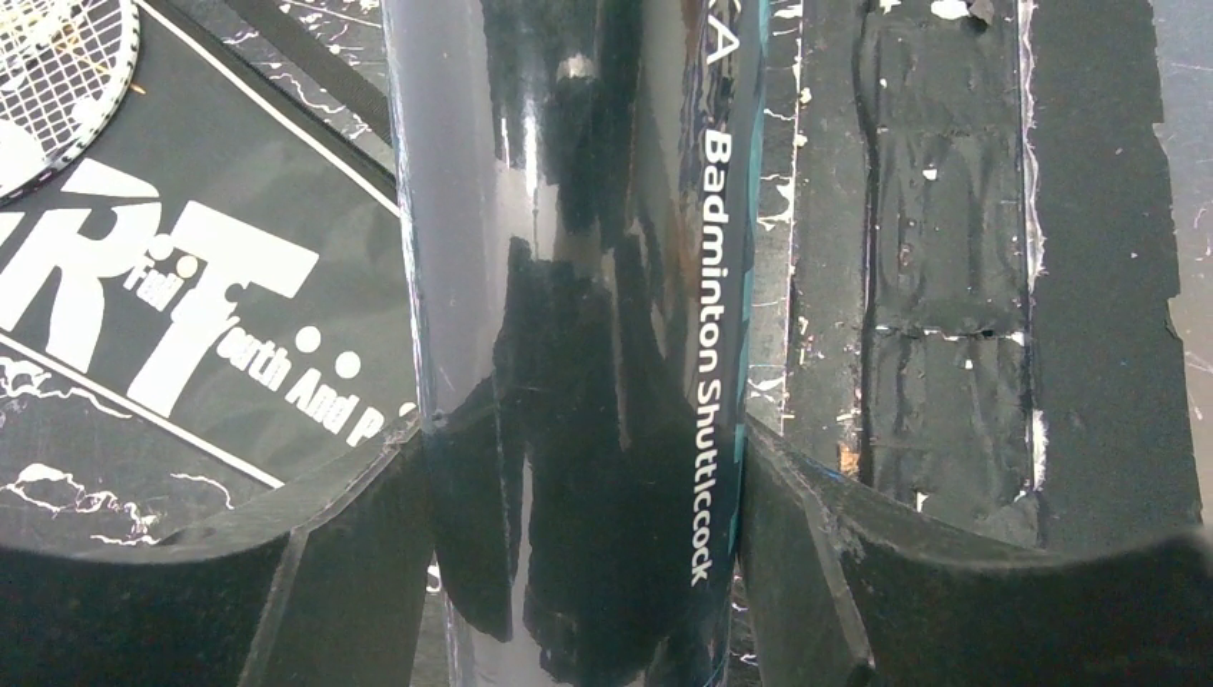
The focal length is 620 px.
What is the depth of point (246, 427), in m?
0.29
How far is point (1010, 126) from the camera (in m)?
0.28
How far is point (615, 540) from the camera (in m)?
0.10
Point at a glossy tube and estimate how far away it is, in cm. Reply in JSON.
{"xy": [578, 103], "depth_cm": 8.5}
